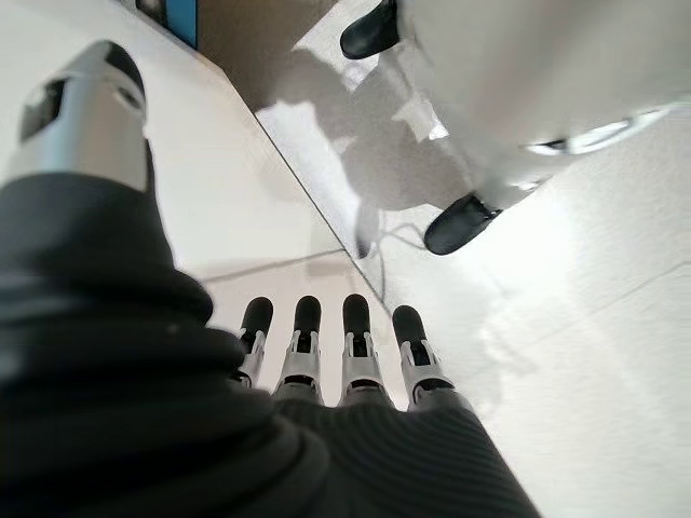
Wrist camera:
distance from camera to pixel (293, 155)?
~0.664 m
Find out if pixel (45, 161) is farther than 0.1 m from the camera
no
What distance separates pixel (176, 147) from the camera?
~0.312 m
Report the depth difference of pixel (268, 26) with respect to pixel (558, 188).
~0.139 m
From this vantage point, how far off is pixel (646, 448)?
~0.512 m
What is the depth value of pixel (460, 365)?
~0.583 m
